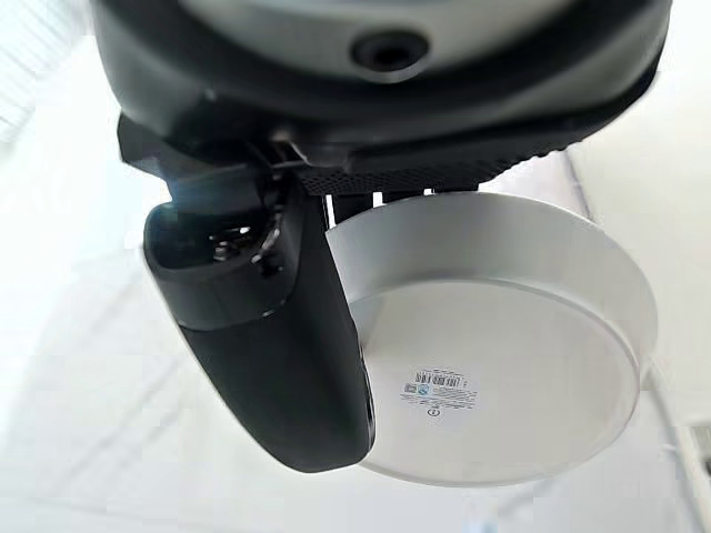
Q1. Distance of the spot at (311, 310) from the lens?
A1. About 64 millimeters.

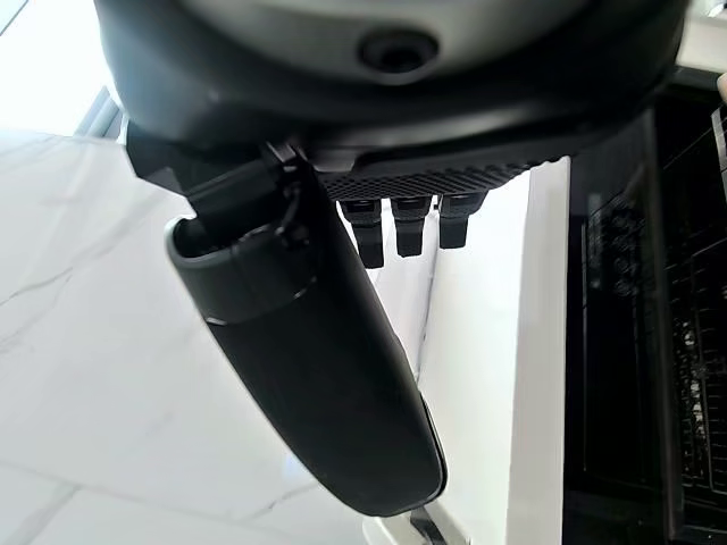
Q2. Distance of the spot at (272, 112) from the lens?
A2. About 50 millimeters.

